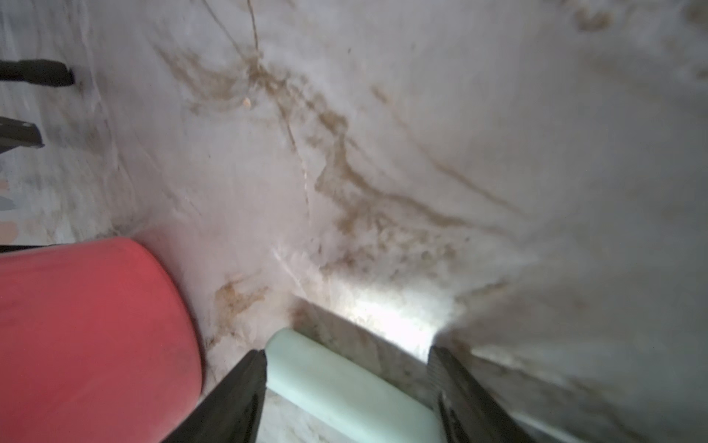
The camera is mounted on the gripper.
Prompt: I'm trying to figure out if point (265, 120) or point (596, 258) is closer to the camera. Which?
a) point (596, 258)
b) point (265, 120)
Response: a

Prompt: How much more distant than point (557, 126) is point (362, 340)?
a) 2.6 centimetres
b) 4.8 centimetres
Response: b

Prompt: Of point (464, 233) and point (184, 87), is the latter farther from the camera?
a) No
b) Yes
Response: b

Prompt: Find the distance between point (233, 294) and the camera.
a) 15.7 centimetres
b) 8.0 centimetres
Response: a

Prompt: Find the real distance, not the image one, between point (557, 126) and point (265, 120).
a) 19.2 centimetres
b) 10.6 centimetres
c) 62.7 centimetres
d) 34.7 centimetres
Response: b

